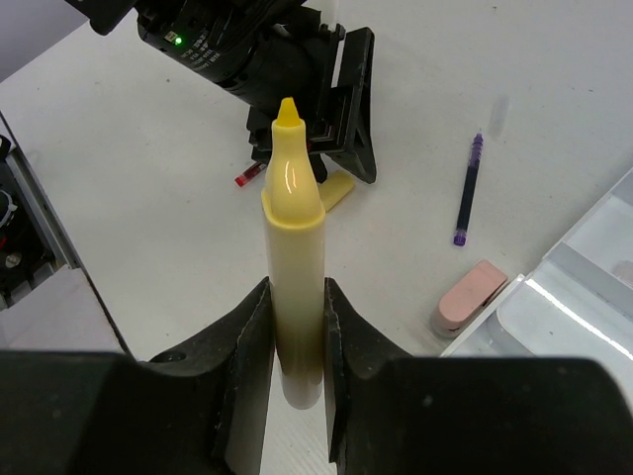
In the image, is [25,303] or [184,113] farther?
[184,113]

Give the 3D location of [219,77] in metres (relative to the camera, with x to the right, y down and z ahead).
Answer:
(-0.062, -0.105, 0.243)

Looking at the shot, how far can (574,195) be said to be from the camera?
32.5 centimetres

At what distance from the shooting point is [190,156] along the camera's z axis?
442 millimetres

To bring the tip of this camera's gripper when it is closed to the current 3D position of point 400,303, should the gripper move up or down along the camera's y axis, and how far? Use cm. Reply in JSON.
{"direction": "down", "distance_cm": 3.3}

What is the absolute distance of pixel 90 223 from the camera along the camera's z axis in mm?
434

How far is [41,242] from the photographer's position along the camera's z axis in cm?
43.2

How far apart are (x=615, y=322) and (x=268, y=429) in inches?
10.63

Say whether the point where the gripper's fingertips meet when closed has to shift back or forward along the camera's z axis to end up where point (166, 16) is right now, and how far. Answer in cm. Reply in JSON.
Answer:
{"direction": "forward", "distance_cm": 5.7}

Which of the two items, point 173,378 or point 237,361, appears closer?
point 173,378

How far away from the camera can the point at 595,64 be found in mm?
374

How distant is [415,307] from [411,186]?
11.6 cm

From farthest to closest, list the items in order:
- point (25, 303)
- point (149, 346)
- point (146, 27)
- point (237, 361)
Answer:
point (25, 303) > point (149, 346) > point (146, 27) > point (237, 361)

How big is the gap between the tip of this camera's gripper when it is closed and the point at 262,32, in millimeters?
174

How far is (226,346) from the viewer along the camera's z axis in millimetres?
82

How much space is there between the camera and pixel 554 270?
0.989ft

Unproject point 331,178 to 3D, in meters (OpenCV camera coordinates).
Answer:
(0.014, -0.061, 0.369)

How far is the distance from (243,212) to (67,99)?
362mm

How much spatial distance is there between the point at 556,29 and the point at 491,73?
8.8 cm

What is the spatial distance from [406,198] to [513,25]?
0.797 ft

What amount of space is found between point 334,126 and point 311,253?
0.21m

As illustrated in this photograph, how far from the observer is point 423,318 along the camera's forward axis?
0.31 meters

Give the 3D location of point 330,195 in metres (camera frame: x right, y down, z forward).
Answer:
(0.013, -0.044, 0.361)

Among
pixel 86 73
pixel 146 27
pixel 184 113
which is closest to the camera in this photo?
pixel 146 27

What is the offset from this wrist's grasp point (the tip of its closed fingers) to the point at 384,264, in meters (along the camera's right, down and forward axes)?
(0.065, 0.002, 0.188)

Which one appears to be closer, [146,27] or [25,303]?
[146,27]

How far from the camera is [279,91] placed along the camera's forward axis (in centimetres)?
26.7
